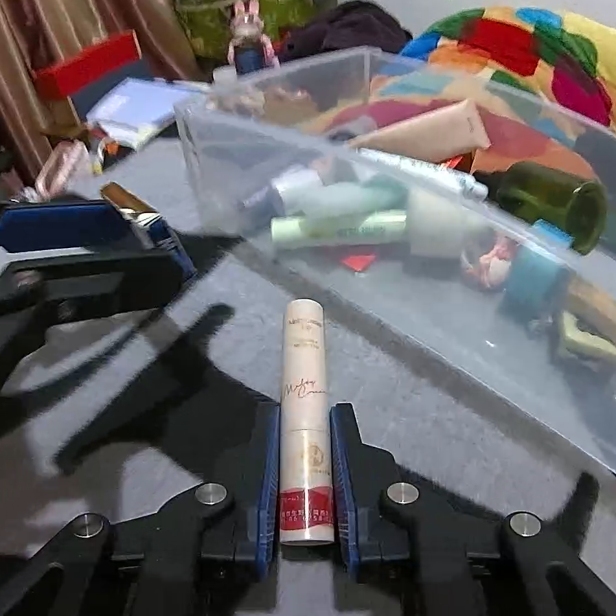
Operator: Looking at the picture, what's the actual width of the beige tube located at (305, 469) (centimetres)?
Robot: ~1.3cm
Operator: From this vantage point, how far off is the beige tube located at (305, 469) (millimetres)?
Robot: ~101mm
